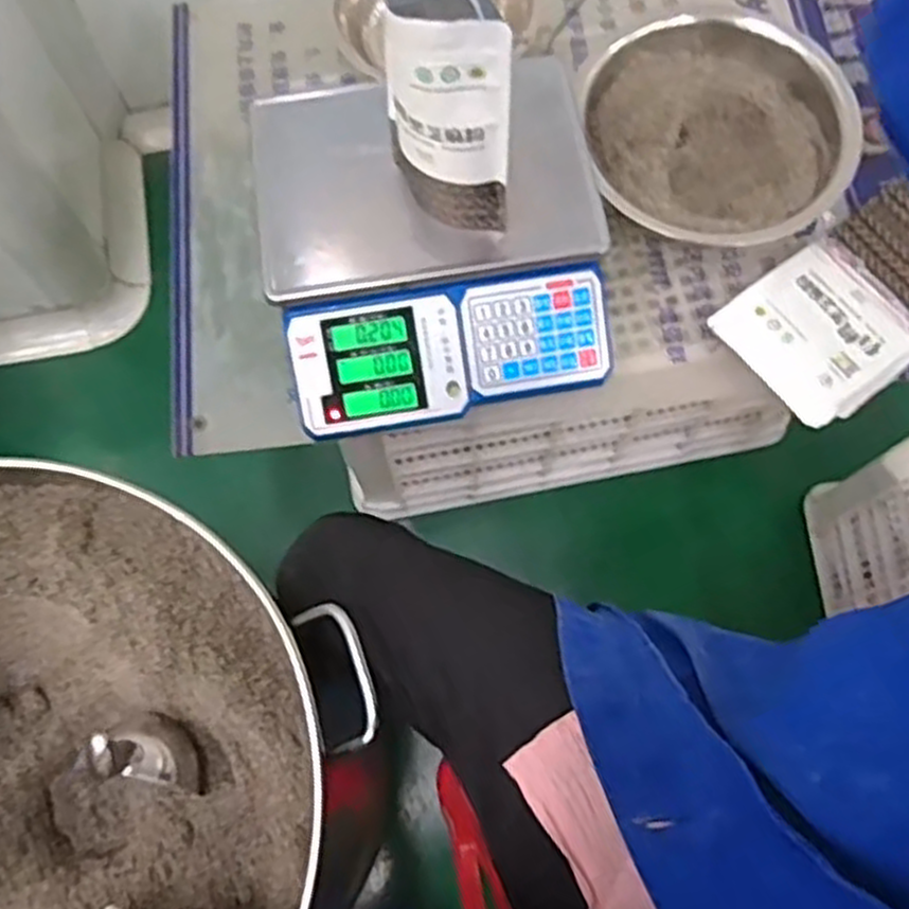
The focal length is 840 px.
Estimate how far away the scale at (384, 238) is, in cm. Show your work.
Opposite edges: (257, 205), (588, 153)
Actual span ≈ 31.1 cm
Span in pixels = √((588 - 257)² + (205 - 153)²) = 335 px
Depth = focal length · actual span / span in pixels = 840 · 31.1 / 335 = 78.0 cm
